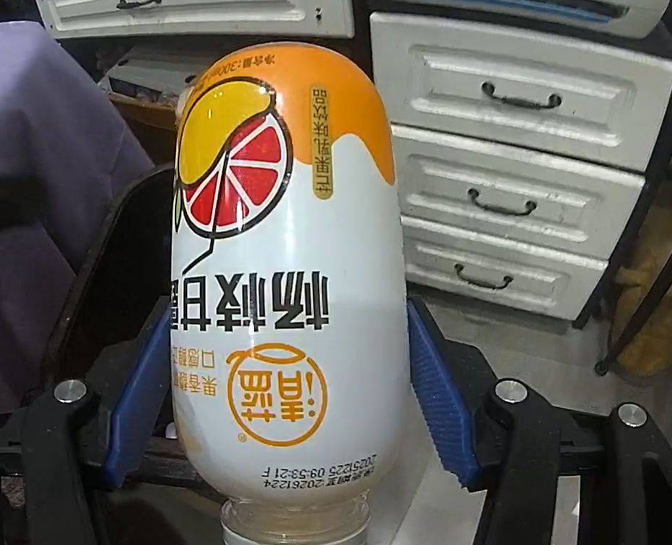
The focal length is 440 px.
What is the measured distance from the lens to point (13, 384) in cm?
24.2

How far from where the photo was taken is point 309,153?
9.1 cm

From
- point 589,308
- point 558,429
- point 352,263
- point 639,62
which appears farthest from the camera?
point 589,308

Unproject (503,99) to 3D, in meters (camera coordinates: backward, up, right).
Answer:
(-0.518, 0.215, 0.224)

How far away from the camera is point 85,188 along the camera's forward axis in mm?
352

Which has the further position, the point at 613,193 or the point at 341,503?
the point at 613,193

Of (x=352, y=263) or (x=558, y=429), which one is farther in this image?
(x=352, y=263)

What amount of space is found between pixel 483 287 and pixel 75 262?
2.245 feet

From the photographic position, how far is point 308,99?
3.66 inches

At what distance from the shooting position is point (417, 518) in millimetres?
654

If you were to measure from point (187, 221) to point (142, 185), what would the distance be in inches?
14.43

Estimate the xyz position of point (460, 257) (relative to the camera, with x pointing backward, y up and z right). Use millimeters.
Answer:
(-780, 22, 224)

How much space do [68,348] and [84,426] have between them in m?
0.277

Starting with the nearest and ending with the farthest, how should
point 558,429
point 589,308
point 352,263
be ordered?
1. point 558,429
2. point 352,263
3. point 589,308

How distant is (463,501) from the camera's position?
2.176ft

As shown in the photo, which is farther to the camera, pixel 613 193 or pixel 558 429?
pixel 613 193

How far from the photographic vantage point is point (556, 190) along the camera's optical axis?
1.962 feet

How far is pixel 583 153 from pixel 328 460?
60.8 centimetres

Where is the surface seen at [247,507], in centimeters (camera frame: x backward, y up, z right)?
(-9.2, -5.6, -1.9)

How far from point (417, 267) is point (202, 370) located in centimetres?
78.0

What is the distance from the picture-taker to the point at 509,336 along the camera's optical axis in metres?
0.855

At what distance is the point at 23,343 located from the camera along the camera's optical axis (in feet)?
0.843

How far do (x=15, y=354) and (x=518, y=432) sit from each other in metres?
0.310
